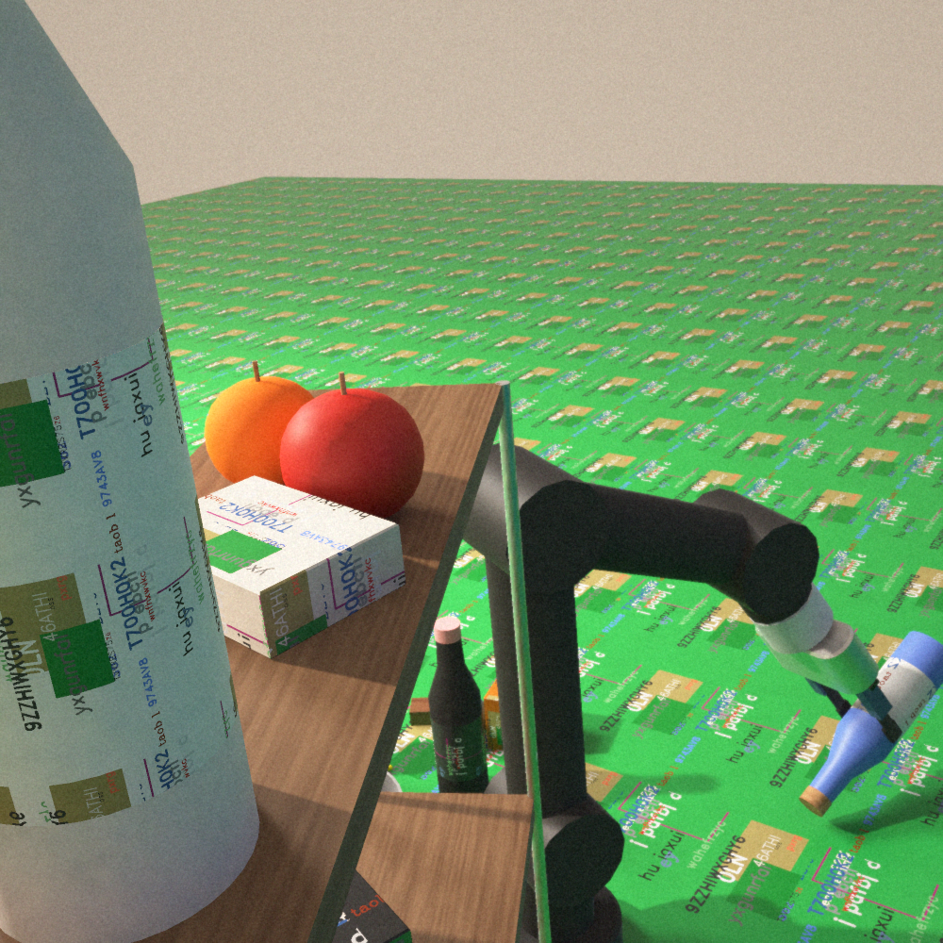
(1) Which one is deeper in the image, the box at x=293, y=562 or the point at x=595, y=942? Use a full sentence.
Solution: Comparing the point at x=595, y=942 with the box at x=293, y=562, the object at greater depth is the point at x=595, y=942.
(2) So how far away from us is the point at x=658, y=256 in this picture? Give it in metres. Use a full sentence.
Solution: The point at x=658, y=256 sits 3.97 m from the camera.
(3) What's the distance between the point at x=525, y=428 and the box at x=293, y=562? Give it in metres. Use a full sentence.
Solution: The box at x=293, y=562 lies at a distance from the point at x=525, y=428 of about 2.05 m.
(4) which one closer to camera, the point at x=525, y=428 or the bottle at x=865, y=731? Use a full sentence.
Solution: Of the point at x=525, y=428 and the bottle at x=865, y=731, the one in front from the camera's view is the bottle at x=865, y=731.
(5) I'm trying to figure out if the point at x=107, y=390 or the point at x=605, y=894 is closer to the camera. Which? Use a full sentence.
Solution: Of the point at x=107, y=390 and the point at x=605, y=894, the shallower in depth is the point at x=107, y=390.
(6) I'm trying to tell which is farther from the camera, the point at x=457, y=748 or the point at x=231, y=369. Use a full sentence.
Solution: Measured from the camera, the farther of the point at x=457, y=748 and the point at x=231, y=369 is the point at x=231, y=369.
